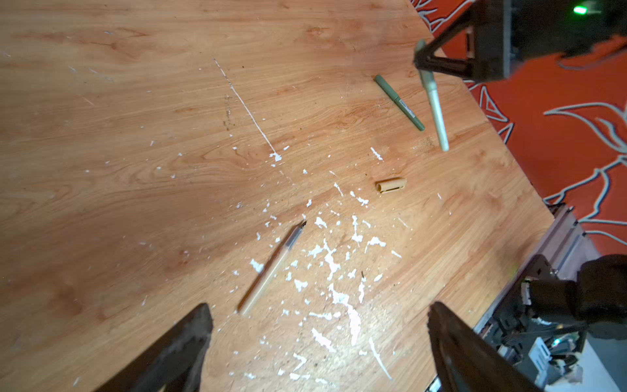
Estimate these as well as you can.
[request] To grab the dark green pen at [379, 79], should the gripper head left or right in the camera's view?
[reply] right
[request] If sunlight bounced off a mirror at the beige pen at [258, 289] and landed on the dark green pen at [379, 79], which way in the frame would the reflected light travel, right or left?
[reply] right
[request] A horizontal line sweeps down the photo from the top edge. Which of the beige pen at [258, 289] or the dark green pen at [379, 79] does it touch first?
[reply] the dark green pen
